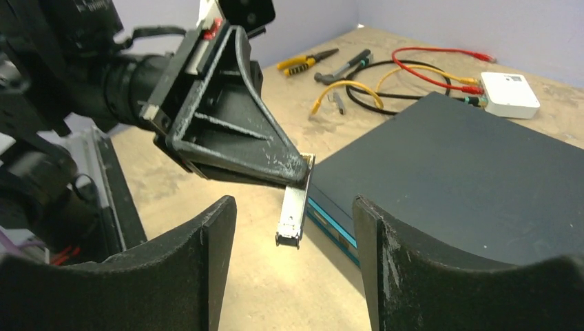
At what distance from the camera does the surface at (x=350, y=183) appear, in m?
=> about 0.363 meters
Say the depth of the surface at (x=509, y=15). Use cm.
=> about 54.2 centimeters
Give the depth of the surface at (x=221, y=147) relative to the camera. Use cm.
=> about 19.0 centimeters
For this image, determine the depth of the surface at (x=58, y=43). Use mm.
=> about 196 millimeters
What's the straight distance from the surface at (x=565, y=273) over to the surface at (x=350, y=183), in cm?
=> about 33.0 centimeters
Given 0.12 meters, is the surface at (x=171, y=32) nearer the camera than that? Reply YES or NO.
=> NO
